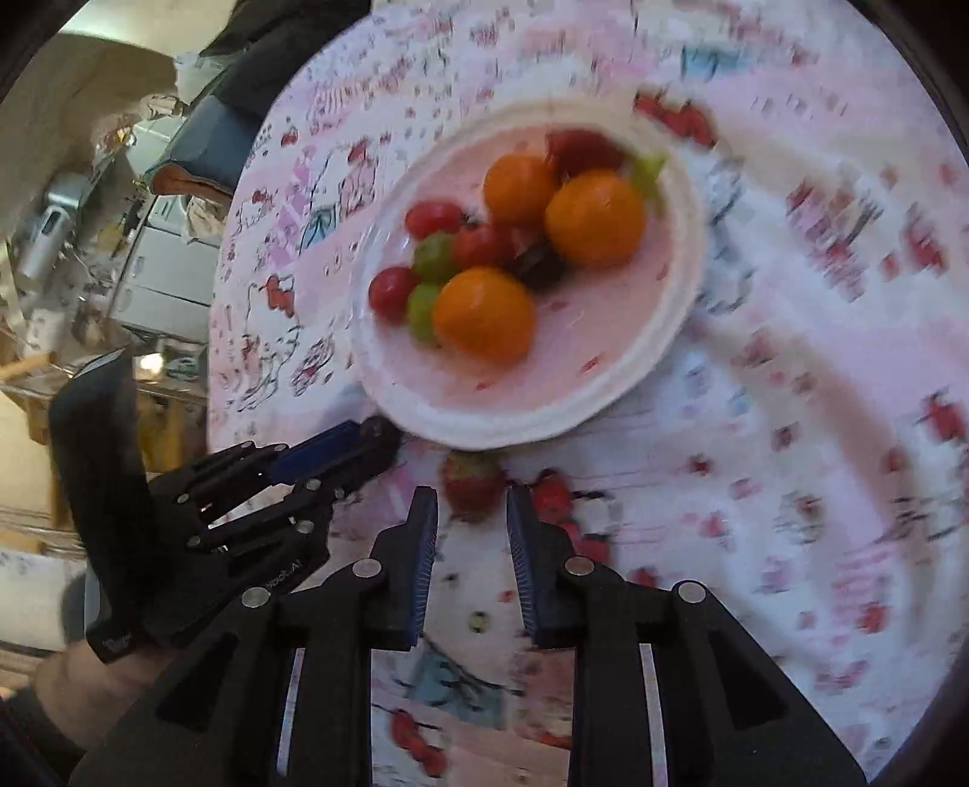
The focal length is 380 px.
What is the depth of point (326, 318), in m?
0.266
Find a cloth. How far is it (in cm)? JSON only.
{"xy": [788, 463], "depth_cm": 9.2}
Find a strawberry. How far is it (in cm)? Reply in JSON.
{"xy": [472, 479], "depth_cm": 15.9}
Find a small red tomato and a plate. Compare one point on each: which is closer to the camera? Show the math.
Small red tomato: pixel (388, 293), depth ≈ 19.4 cm
Plate: pixel (607, 326), depth ≈ 14.7 cm
Depths: 14.7 < 19.4
Closer: plate
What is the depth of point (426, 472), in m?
0.188
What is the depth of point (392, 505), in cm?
19.7
